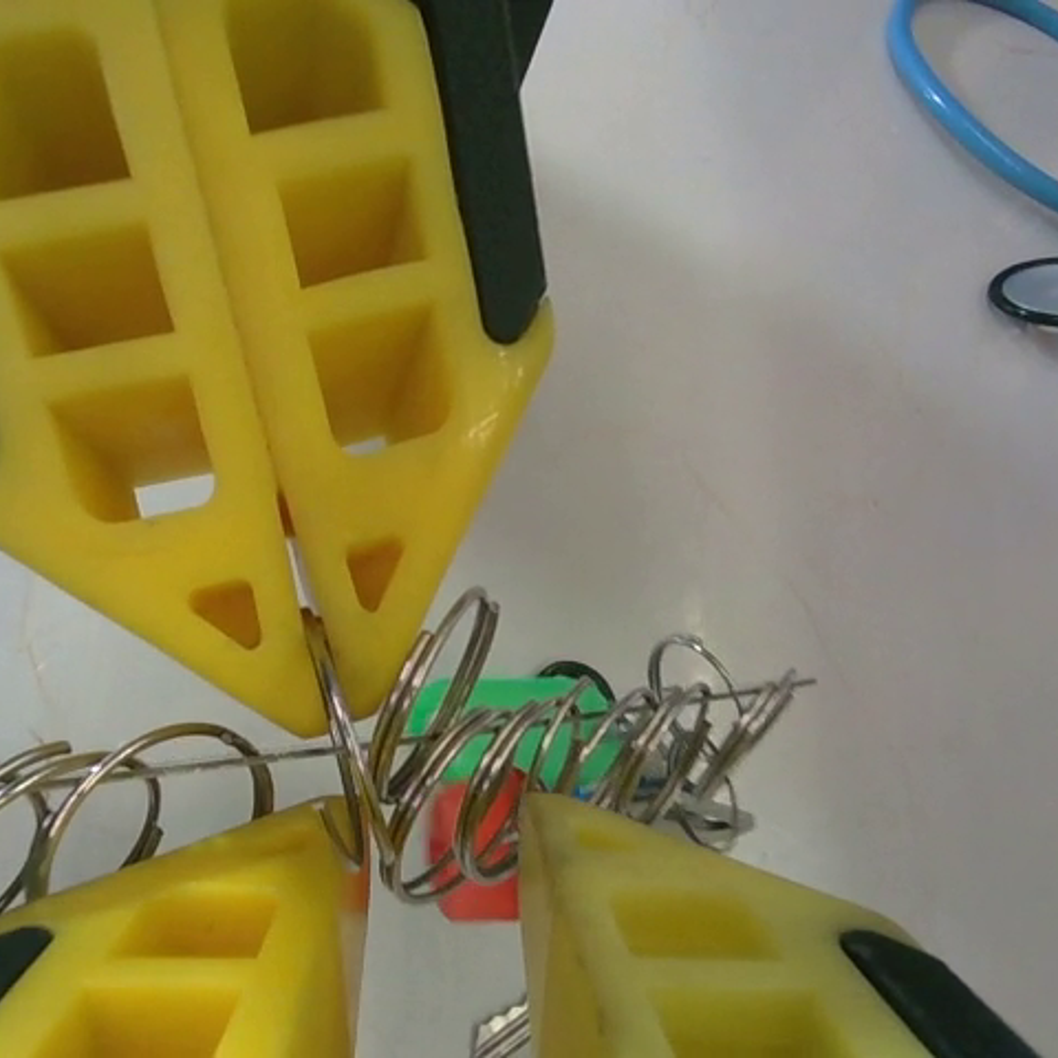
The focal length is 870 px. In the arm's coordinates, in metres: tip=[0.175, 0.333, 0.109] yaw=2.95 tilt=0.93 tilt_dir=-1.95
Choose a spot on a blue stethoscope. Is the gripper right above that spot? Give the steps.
Blue stethoscope: at (1052, 292)
Spot straight below the gripper: (329, 884)
Offset right in the image ≈ 0.234 m
Offset up in the image ≈ 0.191 m
Image right, in the arm's axes = (cos(yaw), sin(yaw)) = (cos(2.95), sin(2.95)) = (-0.982, 0.190)
Image up, in the arm's axes = (-sin(yaw), cos(yaw)) = (-0.190, -0.982)
Move = offset right * image right + offset up * image up = 0.234 * (-0.982, 0.190) + 0.191 * (-0.190, -0.982) = (-0.266, -0.143) m
Goal = tip + move = (0.175, 0.333) + (-0.266, -0.143) = (-0.091, 0.190) m
Length of the move = sqrt((-0.266)^2 + (-0.143)^2) = 0.302 m
Lined up (within 0.02 m)? 0.302 >= 0.02, so no
